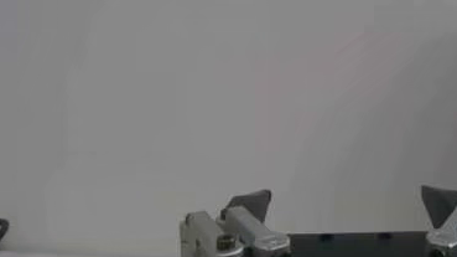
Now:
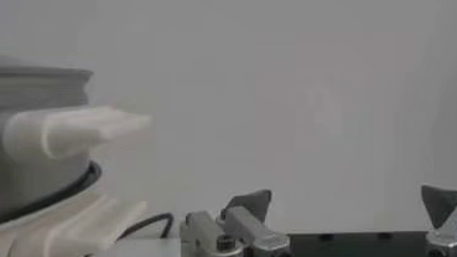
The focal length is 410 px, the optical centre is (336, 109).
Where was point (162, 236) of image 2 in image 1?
out of view
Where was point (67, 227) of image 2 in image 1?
out of view
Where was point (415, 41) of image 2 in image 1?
[332, 68]
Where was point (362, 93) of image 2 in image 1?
[268, 113]
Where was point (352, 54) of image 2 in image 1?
[264, 69]
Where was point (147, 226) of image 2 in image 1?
out of view
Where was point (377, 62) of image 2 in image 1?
[289, 83]
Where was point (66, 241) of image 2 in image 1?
out of view
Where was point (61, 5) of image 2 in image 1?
out of view
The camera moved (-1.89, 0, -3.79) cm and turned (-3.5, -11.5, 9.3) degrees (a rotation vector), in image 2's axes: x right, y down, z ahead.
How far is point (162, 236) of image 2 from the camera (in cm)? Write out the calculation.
In image 1: out of view, so can't triangulate
Estimated depth ≈ 54.6 cm
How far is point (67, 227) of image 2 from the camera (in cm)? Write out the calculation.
In image 1: out of view, so can't triangulate
Estimated depth ≈ 22.2 cm
